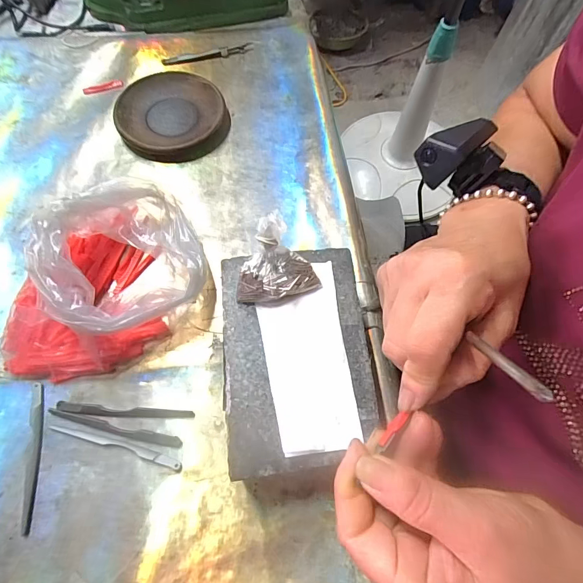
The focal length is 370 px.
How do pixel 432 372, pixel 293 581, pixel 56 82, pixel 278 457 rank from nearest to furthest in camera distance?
pixel 432 372
pixel 278 457
pixel 293 581
pixel 56 82

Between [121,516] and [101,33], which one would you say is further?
[101,33]

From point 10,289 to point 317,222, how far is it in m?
0.285

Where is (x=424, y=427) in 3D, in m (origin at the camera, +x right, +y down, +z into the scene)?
(0.069, 0.070, 0.194)

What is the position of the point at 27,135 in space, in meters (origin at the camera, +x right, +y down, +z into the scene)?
(-0.281, -0.166, 0.399)

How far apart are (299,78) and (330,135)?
0.096m

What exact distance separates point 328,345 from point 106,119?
0.357 meters

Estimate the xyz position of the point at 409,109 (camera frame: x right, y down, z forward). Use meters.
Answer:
(0.278, -0.428, 0.882)

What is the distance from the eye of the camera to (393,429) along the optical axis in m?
0.196

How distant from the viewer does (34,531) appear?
0.257 m

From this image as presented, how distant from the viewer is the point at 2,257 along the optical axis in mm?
344

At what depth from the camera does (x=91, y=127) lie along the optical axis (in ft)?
1.330

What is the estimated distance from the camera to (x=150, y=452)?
0.279 m

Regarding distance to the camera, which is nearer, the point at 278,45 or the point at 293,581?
the point at 293,581

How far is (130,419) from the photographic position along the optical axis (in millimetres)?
289

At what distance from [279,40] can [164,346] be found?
40.7 centimetres

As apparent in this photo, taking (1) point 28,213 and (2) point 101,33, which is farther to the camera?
(2) point 101,33

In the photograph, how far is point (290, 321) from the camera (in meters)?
0.260

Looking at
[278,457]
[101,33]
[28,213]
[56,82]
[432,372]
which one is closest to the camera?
[432,372]

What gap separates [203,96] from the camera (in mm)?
416

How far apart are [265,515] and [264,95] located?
421 mm

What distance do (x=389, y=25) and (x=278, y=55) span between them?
3.794 feet

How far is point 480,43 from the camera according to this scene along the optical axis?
1327 millimetres
